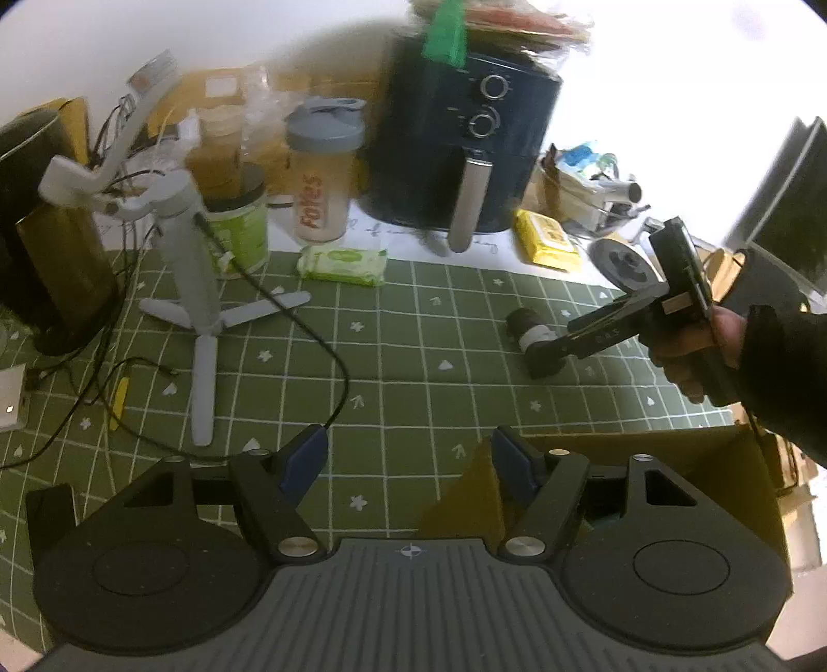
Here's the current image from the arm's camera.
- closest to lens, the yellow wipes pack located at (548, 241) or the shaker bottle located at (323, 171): shaker bottle
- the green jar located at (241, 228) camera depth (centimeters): 38.3
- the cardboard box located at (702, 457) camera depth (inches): 10.0
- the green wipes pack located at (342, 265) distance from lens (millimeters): 450
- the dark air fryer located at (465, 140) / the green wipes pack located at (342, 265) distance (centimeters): 22.2
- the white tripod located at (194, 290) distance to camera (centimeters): 29.8
